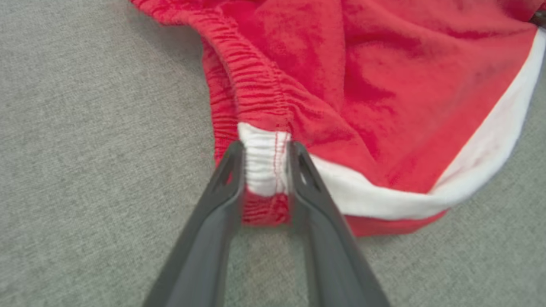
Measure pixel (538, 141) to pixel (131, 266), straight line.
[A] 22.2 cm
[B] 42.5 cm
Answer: A
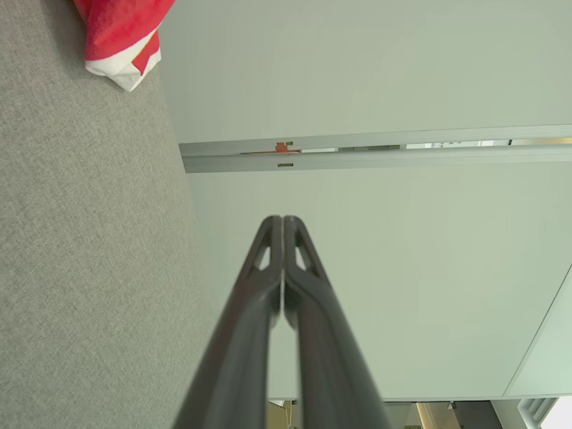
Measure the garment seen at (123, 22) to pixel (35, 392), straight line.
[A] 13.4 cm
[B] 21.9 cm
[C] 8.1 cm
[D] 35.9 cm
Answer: B
